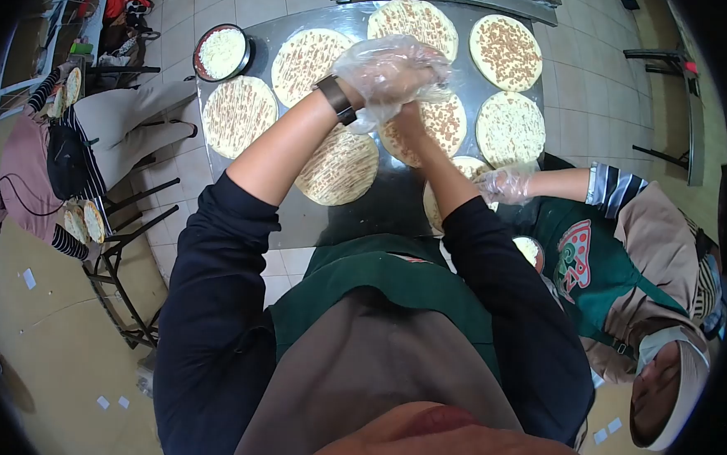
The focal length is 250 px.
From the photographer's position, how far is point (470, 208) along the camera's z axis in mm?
385

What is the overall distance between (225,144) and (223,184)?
0.366 metres

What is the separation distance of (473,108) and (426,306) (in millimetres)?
508

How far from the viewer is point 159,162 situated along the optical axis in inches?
49.95

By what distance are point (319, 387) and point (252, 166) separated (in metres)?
0.203

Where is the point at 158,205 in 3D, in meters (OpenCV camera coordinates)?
(-1.479, -0.153, 1.390)

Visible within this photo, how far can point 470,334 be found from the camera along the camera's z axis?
0.641 ft

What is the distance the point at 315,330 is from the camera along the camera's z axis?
0.163 metres

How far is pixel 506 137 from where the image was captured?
19.64 inches

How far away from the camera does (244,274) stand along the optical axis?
0.753 ft

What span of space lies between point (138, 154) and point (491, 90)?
1188 millimetres

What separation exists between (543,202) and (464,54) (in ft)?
1.460

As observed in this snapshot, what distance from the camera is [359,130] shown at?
52.0cm

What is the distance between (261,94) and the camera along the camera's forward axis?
1.577ft

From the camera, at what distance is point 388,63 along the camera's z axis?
20.1 centimetres

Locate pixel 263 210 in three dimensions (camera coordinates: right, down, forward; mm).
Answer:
(-112, -19, 270)

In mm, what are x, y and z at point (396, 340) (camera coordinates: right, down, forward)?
(26, 85, 178)

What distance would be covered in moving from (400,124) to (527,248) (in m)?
0.429
